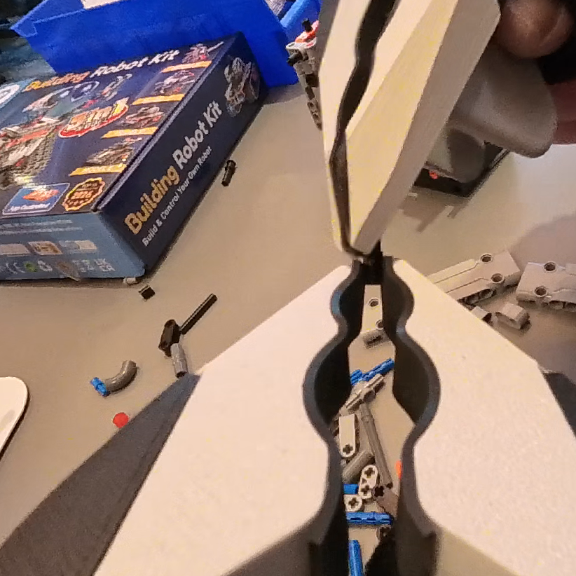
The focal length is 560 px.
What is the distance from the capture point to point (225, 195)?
45.3 cm

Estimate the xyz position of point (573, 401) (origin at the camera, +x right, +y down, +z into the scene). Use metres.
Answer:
(0.045, 0.018, 0.082)

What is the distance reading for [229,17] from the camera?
49.9 centimetres

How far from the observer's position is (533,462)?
7.2 cm

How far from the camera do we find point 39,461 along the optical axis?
0.342m

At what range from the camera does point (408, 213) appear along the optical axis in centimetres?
35.3

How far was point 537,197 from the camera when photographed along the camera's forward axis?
1.027 ft

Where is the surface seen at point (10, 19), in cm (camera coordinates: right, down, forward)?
(-161.0, -158.2, 381.2)

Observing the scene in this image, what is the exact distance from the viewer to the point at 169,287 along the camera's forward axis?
0.404m

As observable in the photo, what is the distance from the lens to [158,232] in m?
0.424

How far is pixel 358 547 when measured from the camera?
22.2 cm

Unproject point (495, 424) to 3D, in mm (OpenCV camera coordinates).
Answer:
(31, 21, 80)
